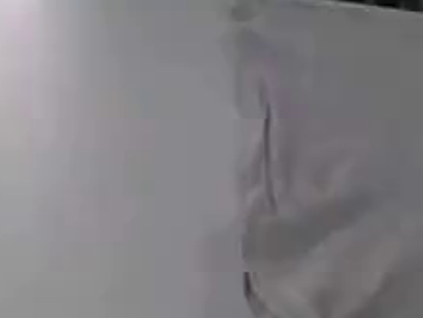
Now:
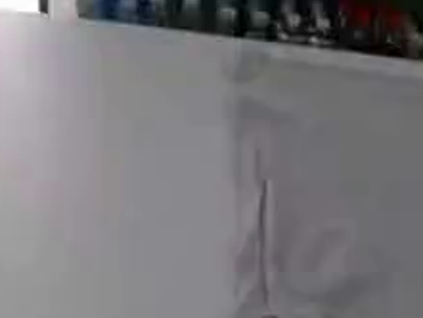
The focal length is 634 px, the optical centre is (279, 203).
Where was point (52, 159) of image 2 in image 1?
[49, 96]
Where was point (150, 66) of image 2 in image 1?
[153, 11]
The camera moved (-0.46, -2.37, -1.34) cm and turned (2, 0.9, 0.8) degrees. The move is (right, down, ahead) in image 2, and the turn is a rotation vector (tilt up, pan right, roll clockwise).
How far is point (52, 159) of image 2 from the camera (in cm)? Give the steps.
Match in image 1: (49, 96)
Lens distortion: small
Corrected for the turn = (49, 96) rotated by (-2, -0.9, -0.8) degrees = (38, 121)
Shift in y = 121 - 159 = -38 px
Pixels from centre = 121 - 203 = -82 px
Depth = (focal length * move down - pixels from centre * move ahead) / shift = (634 * (-2.37) - (-82) * (-1.34)) / (-38) = (-1502.58 - 109.88) / (-38) = -1612.46 / (-38) = 42.4 cm
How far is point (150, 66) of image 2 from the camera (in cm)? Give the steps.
Match in image 1: (153, 11)
Lens distortion: small
Corrected for the turn = (153, 11) rotated by (-2, -0.9, -0.8) degrees = (141, 36)
Shift in y = 36 - 66 = -30 px
Pixels from centre = 36 - 203 = -167 px
Depth = (focal length * move down - pixels from centre * move ahead) / shift = (634 * (-2.37) - (-167) * (-1.34)) / (-30) = (-1502.58 - 223.78) / (-30) = -1726.36 / (-30) = 57.5 cm
